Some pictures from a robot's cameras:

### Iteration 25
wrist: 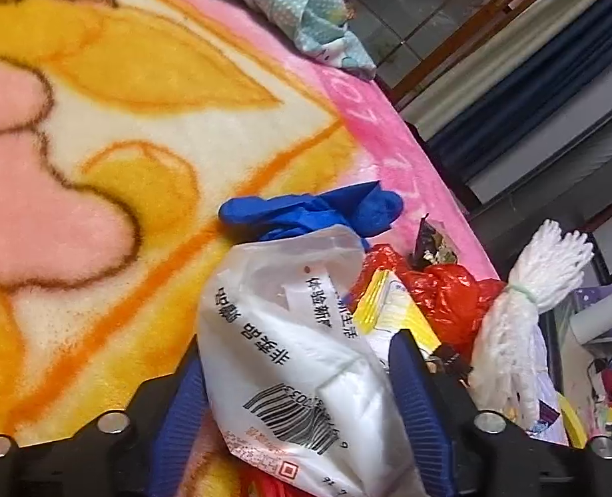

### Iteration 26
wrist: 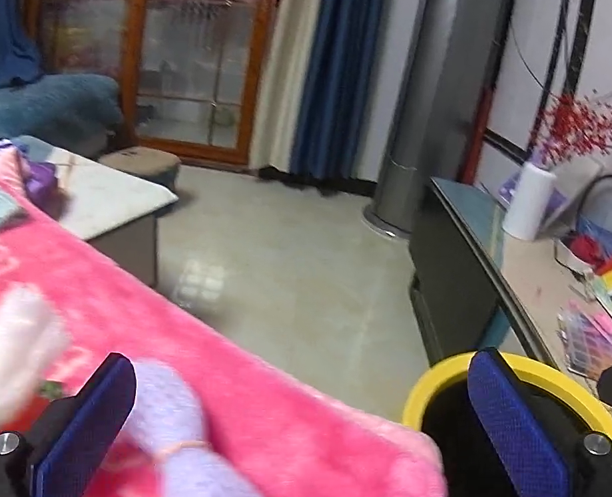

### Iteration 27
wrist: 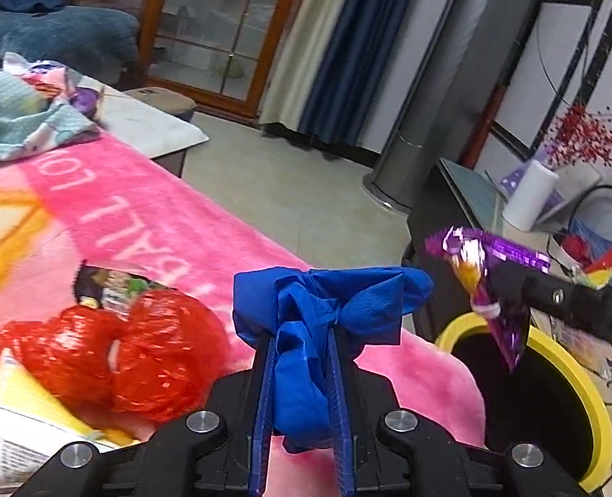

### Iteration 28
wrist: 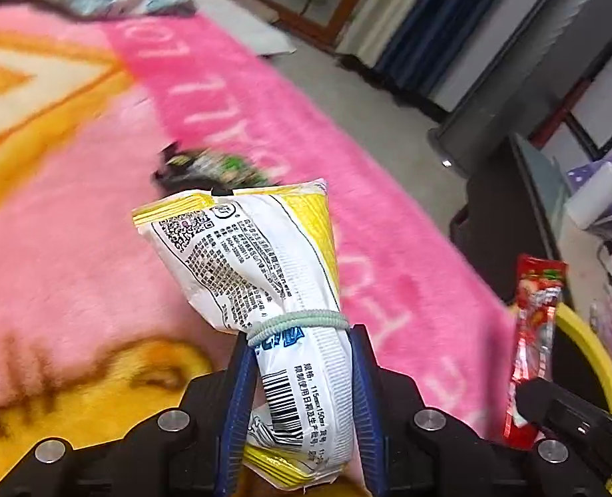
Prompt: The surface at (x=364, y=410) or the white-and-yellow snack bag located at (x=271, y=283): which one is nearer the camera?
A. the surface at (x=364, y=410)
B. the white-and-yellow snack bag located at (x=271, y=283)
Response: A

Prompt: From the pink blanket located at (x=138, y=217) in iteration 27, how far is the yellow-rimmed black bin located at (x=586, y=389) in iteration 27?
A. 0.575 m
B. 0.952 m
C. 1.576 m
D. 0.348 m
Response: A

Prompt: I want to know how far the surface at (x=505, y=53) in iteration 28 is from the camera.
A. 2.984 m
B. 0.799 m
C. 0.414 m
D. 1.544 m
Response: D

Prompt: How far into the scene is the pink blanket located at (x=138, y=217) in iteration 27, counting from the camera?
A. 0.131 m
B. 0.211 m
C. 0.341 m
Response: C

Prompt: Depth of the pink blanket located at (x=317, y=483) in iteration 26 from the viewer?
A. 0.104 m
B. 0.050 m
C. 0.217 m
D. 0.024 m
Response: C

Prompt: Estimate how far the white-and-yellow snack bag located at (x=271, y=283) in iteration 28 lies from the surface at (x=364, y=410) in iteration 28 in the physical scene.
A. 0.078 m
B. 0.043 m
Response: B

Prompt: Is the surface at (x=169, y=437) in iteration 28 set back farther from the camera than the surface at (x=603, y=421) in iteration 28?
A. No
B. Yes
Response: A

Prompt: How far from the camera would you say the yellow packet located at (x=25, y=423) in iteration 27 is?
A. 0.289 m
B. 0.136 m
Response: B

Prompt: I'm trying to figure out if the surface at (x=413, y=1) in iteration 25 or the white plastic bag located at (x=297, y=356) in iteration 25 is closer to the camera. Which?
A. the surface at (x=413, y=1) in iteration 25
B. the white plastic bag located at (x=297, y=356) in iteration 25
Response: B

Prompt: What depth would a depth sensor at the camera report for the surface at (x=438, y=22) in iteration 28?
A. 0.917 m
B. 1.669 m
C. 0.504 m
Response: B

